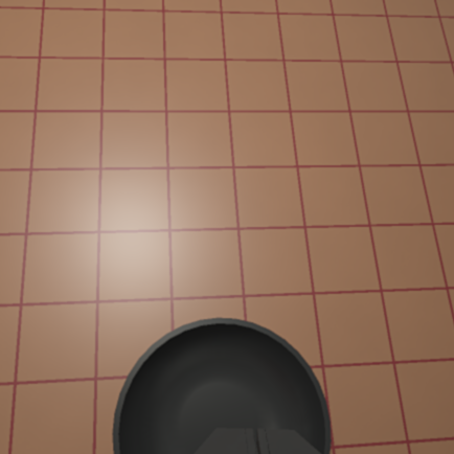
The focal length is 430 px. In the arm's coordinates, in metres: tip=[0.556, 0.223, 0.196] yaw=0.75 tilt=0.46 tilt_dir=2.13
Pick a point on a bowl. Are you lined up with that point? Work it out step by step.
Bowl: at (208, 395)
Where the gripper would land: (211, 407)
Error right in the picture ≈ -0.002 m
Error up in the picture ≈ 0.006 m
Picture right, in the arm's axes = (cos(yaw), sin(yaw)) = (cos(0.75), sin(0.75)) = (0.732, 0.682)
Picture up, in the arm's axes = (-sin(yaw), cos(yaw)) = (-0.682, 0.732)
Move = error right * picture right + error up * picture up = -0.002 * (0.732, 0.682) + 0.006 * (-0.682, 0.732) = (-0.006, 0.003) m
Target = tip + move = (0.556, 0.223) + (-0.006, 0.003) = (0.550, 0.226) m
Length of the move = sqrt((-0.006)^2 + 0.003^2) = 0.007 m
Lined up (within 0.02 m)? 0.007 < 0.02, so yes
